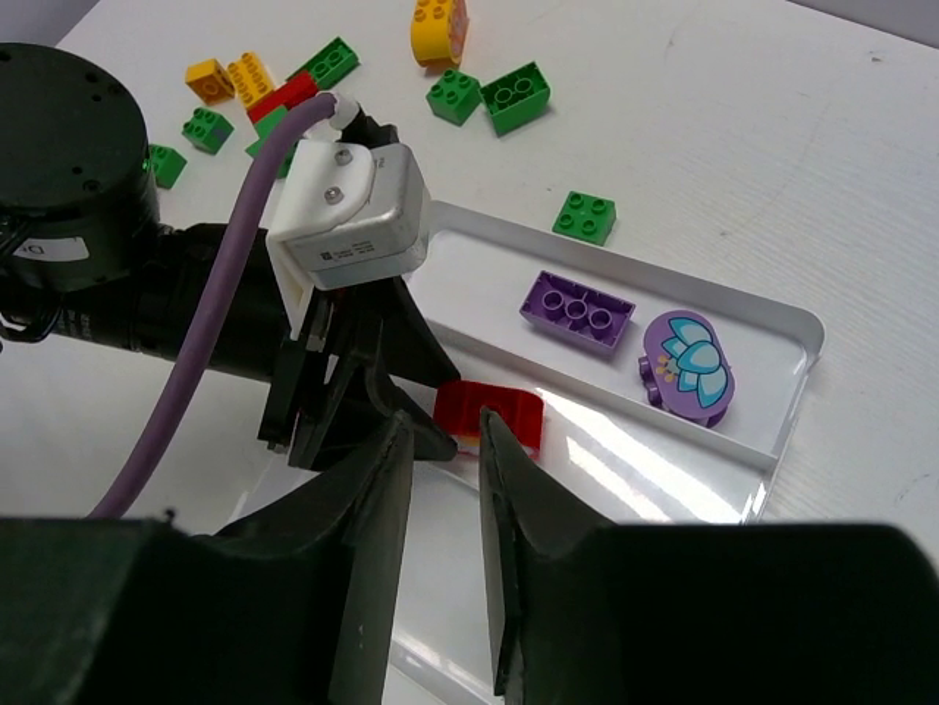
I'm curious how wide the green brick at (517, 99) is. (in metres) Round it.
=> 0.05 metres
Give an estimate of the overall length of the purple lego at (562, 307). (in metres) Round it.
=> 0.06 metres
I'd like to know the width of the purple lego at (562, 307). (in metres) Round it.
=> 0.04 metres
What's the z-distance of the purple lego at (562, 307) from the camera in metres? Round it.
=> 0.36 metres
